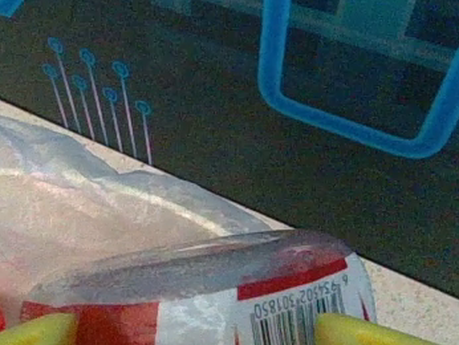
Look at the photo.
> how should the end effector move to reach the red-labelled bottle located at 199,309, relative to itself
0.1 cm right, 1.2 cm up, 0.5 cm back
